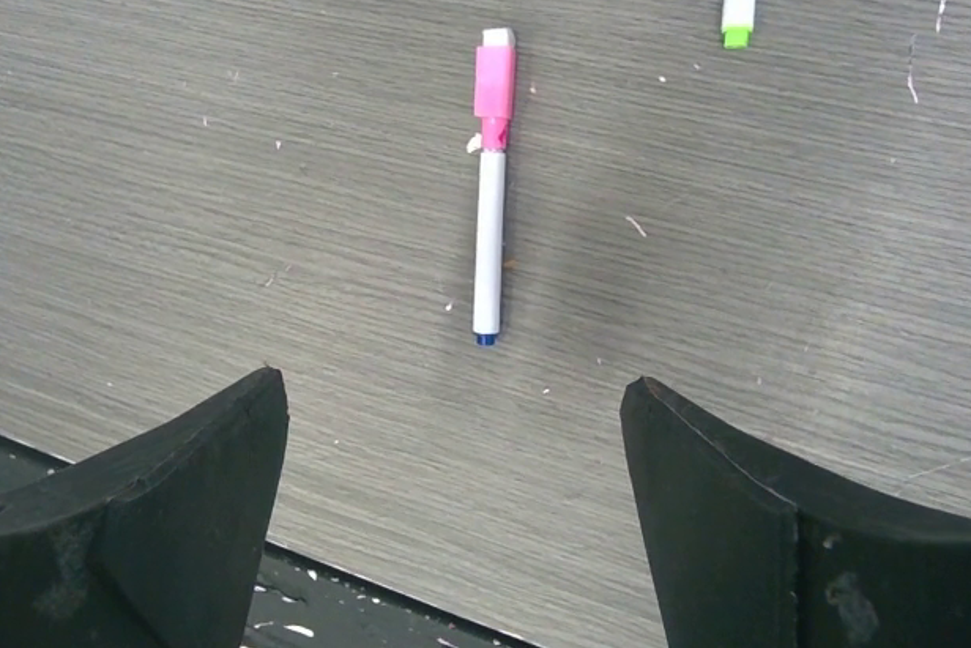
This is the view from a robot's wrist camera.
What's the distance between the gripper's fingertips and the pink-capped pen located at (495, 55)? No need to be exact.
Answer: 14 centimetres.
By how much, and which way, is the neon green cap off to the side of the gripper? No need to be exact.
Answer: Right by 9 centimetres.
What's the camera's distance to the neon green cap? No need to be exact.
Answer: 22 centimetres.
